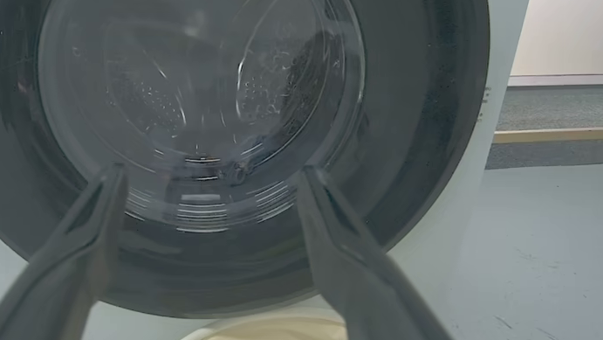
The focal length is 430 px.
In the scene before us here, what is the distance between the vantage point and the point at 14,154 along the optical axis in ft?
1.18

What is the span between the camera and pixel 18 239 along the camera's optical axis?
0.38 m

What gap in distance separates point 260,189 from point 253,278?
93mm

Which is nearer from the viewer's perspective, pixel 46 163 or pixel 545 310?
pixel 46 163

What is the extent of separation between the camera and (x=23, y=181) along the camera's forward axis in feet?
1.21

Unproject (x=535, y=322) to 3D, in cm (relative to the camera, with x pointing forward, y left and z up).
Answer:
(84.6, -40.3, -26.4)

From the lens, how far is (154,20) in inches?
14.64

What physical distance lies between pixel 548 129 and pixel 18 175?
1303mm

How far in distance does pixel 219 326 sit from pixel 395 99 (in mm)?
319

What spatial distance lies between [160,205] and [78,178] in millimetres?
87

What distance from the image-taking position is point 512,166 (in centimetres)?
133.3

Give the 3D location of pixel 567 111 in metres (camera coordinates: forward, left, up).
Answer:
(1.359, -0.760, 0.172)

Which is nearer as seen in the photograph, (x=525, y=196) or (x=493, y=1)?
(x=493, y=1)

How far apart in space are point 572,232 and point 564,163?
0.35 metres

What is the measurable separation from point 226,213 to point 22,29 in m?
0.27

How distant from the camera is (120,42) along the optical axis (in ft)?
1.23

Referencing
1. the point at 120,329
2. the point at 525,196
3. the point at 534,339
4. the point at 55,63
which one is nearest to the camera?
the point at 55,63

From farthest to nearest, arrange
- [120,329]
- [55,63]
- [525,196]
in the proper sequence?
1. [525,196]
2. [120,329]
3. [55,63]

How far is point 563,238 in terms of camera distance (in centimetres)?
105.9

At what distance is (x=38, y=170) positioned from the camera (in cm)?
37.7

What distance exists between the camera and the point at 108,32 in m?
0.37

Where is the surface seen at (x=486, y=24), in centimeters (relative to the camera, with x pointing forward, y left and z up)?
(37.3, -15.1, 12.0)
